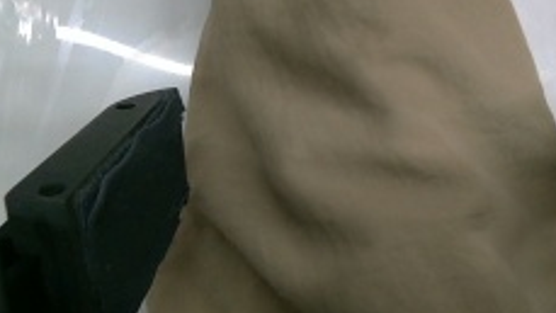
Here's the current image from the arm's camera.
the cloth at pixel (370,64) depth estimate (m)	0.077
point (193,289) observed depth (m)	0.093
point (413,248) range from camera (m)	0.073
camera-to-point (314,59) distance (m)	0.081
camera depth of point (287,59) (m)	0.084
3D dist point (287,59) to the cloth at pixel (370,64) (m)	0.014
real distance point (297,161) to point (413,248) (m)	0.021
